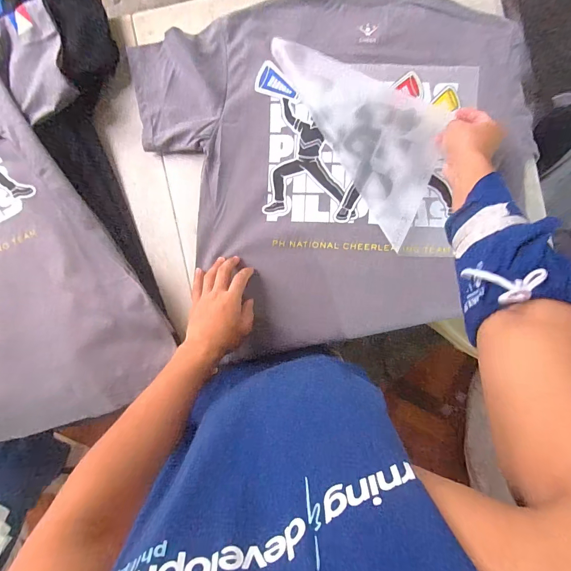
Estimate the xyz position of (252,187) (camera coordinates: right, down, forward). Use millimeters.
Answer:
(-54, -164, 559)

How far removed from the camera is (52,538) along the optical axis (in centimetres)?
27.1

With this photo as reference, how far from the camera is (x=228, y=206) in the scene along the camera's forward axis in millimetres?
563

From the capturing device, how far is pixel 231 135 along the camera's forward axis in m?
0.554

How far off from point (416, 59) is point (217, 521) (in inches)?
26.82

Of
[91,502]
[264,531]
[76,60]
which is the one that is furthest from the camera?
[76,60]

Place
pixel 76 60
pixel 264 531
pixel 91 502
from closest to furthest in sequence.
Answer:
pixel 264 531 → pixel 91 502 → pixel 76 60

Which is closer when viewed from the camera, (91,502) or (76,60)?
(91,502)

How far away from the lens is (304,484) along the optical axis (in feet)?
0.767

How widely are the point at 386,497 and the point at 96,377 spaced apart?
50.8cm

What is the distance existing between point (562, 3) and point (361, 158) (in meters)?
1.495

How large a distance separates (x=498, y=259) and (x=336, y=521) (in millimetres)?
273

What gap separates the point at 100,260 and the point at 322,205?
364 mm

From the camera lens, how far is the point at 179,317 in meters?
0.576

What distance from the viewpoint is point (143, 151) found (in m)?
0.563

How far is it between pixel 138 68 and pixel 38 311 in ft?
1.406

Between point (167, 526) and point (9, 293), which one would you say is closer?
point (167, 526)

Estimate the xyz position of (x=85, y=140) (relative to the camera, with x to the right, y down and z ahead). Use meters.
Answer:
(-0.320, -0.234, 0.548)

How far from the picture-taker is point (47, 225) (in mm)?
545

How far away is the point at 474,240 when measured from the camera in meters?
0.366

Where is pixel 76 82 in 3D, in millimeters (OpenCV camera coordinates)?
(-319, -312, 521)

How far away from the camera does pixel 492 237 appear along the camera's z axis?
341 mm

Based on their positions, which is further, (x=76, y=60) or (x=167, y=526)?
(x=76, y=60)
